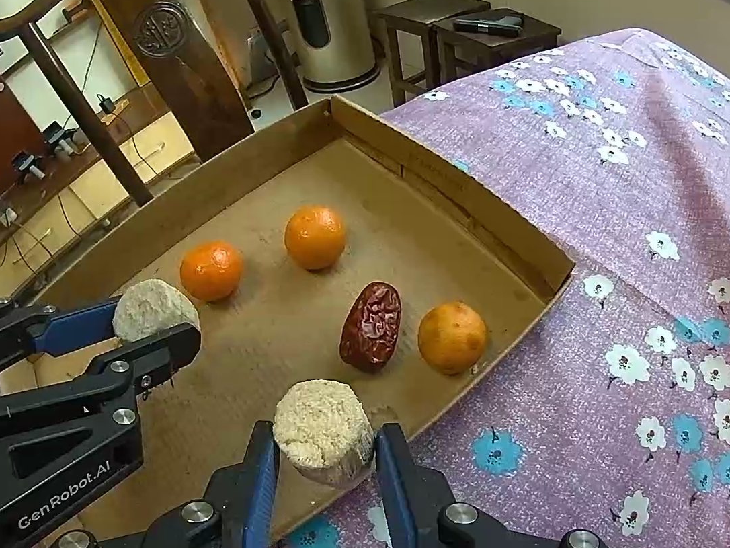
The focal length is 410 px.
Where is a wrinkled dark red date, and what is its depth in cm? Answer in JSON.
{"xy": [372, 325], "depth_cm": 18.9}
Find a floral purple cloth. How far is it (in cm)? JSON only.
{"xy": [637, 421], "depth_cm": 16.1}
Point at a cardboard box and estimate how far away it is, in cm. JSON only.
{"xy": [428, 230], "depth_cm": 23.7}
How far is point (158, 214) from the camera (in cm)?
25.2
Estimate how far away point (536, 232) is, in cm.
18.1
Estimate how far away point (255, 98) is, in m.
1.828
